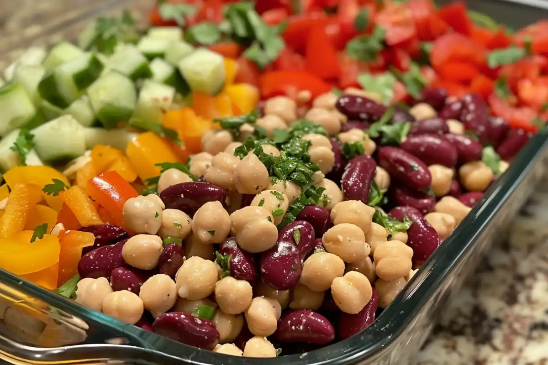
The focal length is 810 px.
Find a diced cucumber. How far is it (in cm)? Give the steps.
Position in the image: (112, 98)
Endpoints: (111, 127), (113, 71)
Apparent span = √((113 − 111)² + (127 − 71)²) = 56 px
Physical span ≈ 1.7 cm
Distance from the camera = focal length × physical span / apparent span = 810 × 1.7 / 56 = 24.6 cm
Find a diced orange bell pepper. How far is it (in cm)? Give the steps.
Position in the image: (71, 252)
Endpoints: (58, 285), (80, 232)
Apparent span = √((80 − 58)² + (285 − 232)²) = 57 px
Physical span ≈ 1.4 cm
Distance from the camera = focal length × physical span / apparent span = 810 × 1.4 / 57 = 19.9 cm
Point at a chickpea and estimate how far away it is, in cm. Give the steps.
Position in the image: (346, 242)
Endpoints: (325, 232), (369, 252)
Apparent span = √((369 − 325)² + (252 − 232)²) = 48 px
Physical span ≈ 1.1 cm
Distance from the camera = focal length × physical span / apparent span = 810 × 1.1 / 48 = 18.6 cm
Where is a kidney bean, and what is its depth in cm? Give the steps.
Position in the image: (287, 255)
Endpoints: (270, 286), (306, 221)
Apparent span = √((306 − 270)² + (286 − 221)²) = 74 px
Physical span ≈ 1.7 cm
Distance from the camera = focal length × physical span / apparent span = 810 × 1.7 / 74 = 18.6 cm
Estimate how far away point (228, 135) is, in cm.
23.4
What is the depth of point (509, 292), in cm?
23.8
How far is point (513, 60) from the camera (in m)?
0.289
